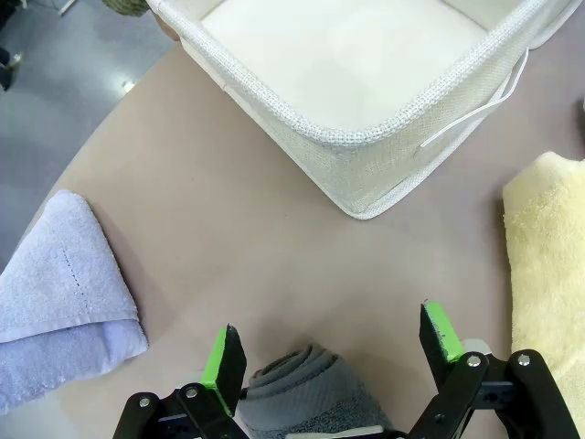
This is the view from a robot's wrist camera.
[request] Range to the light blue cone-fold towel near (59, 293)?
Options: 0.14 m | 0.31 m | 0.21 m | 0.47 m
[reply] 0.21 m
[request] So how far is the spot at pixel (467, 378) from the light blue cone-fold towel near (59, 293)?
Options: 0.54 m | 0.26 m | 1.12 m | 0.13 m
[reply] 0.26 m
[request] For the log: distance between the spot at pixel (537, 283) and the spot at pixel (276, 407)?
Options: 0.17 m | 0.38 m | 1.80 m | 0.83 m
[reply] 0.17 m
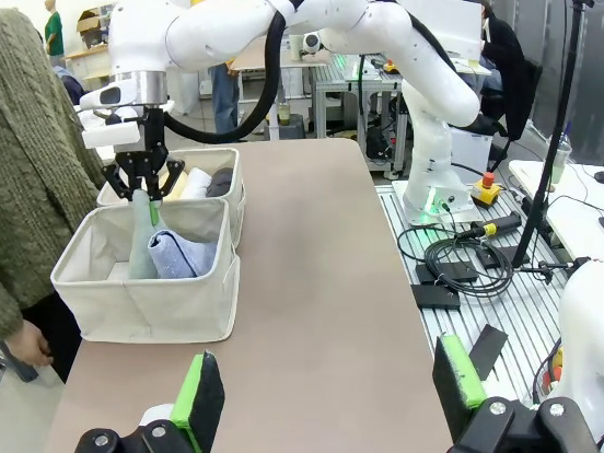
[request] Range to the spot at pixel (85, 18)?
Options: 11.93 m | 3.64 m | 6.59 m | 21.61 m
[reply] 3.64 m
[request] So how far is the spot at pixel (85, 18) from the spot at pixel (566, 278)?
Options: 4.90 m | 10.47 m
[reply] 4.90 m
[request] For the log: distance between the spot at pixel (480, 427) and the spot at pixel (206, 193)?
Options: 0.43 m | 0.83 m | 0.22 m | 0.11 m
[reply] 0.83 m
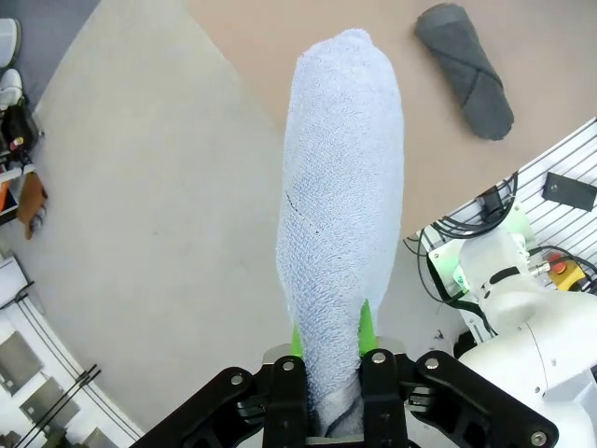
[request] Range to the light blue towel near (340, 206)?
Options: 0.14 m | 0.48 m | 0.26 m | 0.07 m
[reply] 0.14 m
[request] So how far is the light blue towel near (340, 206) from the spot at pixel (133, 160)?
Options: 1.81 m | 4.41 m | 2.82 m
[reply] 1.81 m
[request] For the log: distance between the spot at pixel (276, 333) and the spot at pixel (46, 283)?
Options: 1.28 m | 0.74 m | 3.82 m | 2.21 m
[reply] 2.21 m
